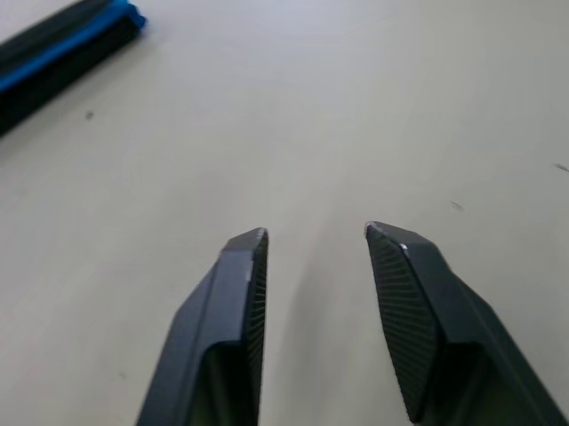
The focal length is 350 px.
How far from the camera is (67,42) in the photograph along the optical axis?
207 mm

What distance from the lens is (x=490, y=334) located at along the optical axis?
5.8cm

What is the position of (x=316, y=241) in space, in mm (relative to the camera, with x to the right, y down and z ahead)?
(11, 11, 121)

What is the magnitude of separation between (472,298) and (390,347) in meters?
0.026

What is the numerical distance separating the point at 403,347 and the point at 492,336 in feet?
0.064

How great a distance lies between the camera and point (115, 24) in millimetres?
222

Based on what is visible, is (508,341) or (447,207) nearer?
(508,341)

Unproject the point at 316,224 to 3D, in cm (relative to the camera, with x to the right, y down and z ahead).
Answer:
(1.1, 0.5, 12.6)

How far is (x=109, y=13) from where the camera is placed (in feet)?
0.719

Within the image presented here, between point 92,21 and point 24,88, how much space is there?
59 mm

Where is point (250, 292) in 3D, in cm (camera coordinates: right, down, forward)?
(-0.6, 1.5, 6.4)

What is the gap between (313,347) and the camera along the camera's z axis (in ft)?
0.315

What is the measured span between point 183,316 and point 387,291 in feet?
0.155

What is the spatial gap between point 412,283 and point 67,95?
232 mm

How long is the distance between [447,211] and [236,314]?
93 mm

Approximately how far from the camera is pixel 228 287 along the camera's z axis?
2.57 inches

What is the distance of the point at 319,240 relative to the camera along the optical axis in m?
0.121

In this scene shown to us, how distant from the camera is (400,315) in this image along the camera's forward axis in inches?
2.92

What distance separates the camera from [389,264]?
79 mm

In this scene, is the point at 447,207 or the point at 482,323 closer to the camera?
the point at 482,323
